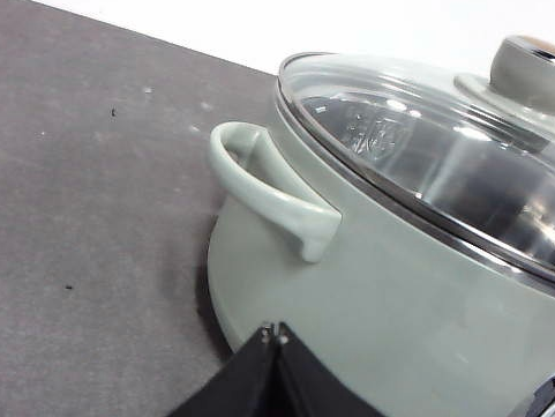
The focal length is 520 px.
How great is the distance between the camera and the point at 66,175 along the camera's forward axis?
1.207ft

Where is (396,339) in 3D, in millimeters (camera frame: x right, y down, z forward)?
(43, 48, 189)

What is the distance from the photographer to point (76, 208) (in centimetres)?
33.9

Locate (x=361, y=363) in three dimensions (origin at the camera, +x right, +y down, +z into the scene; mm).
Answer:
(32, 59, 198)

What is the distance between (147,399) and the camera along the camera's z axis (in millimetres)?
237

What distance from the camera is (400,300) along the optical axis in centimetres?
18.4

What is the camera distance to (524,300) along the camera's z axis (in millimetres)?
171

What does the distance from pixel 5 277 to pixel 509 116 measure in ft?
0.863

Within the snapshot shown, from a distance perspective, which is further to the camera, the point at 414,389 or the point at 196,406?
the point at 414,389

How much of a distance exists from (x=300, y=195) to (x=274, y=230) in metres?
0.025

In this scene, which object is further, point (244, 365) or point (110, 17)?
point (110, 17)

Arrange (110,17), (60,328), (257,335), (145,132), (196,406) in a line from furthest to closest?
1. (110,17)
2. (145,132)
3. (60,328)
4. (257,335)
5. (196,406)

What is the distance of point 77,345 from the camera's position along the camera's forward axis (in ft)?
0.816

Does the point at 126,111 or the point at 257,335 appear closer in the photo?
the point at 257,335

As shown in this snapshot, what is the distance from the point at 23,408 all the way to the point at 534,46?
0.902ft

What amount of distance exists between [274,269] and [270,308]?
17mm

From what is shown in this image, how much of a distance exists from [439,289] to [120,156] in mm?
306

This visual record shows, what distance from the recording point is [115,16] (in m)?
0.713

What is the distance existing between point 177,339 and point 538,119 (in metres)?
0.208

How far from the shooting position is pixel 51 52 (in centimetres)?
55.1

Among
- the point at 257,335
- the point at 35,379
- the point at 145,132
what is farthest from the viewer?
the point at 145,132

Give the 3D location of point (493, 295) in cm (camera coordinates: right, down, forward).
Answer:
(7.1, 2.9, 17.2)

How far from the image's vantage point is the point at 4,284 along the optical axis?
0.871ft
